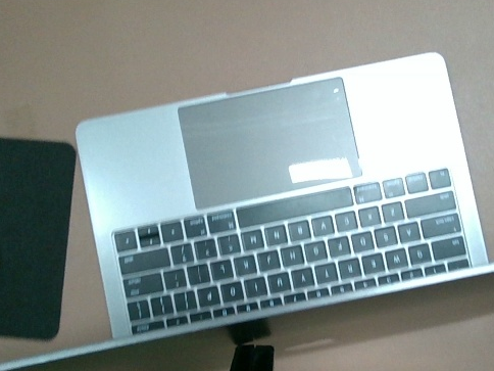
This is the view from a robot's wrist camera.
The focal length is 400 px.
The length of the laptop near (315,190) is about 302 millimetres.
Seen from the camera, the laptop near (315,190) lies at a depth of 314 millimetres.
